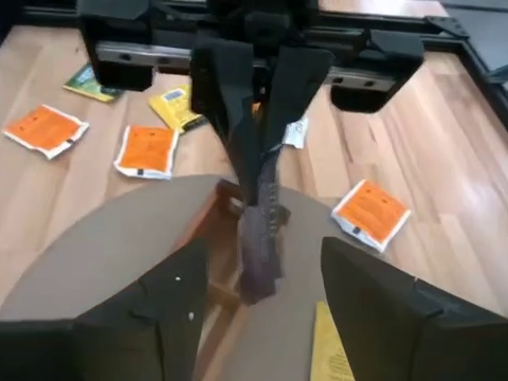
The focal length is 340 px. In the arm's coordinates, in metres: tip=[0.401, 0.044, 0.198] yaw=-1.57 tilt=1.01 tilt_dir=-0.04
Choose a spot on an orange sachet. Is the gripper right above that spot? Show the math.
Orange sachet: pixel (47, 130)
Where the gripper would land: (230, 371)
Gap right in the image ≈ -0.220 m
Gap up in the image ≈ 0.246 m
Image right, in the arm's axes = (cos(yaw), sin(yaw)) = (cos(-1.57), sin(-1.57)) = (0.001, -1.000)
Image up, in the arm's axes = (-sin(yaw), cos(yaw)) = (1.000, 0.001)
Move = gap right · image right + gap up · image up = -0.220 · (0.001, -1.000) + 0.246 · (1.000, 0.001) = (0.246, 0.220) m
New position = tip + move = (0.401, 0.044) + (0.246, 0.220) = (0.647, 0.264) m
Length of the move = √(0.246² + 0.220²) = 0.330 m
Lined up (within 0.02 m)? 0.330 ≥ 0.02, so no
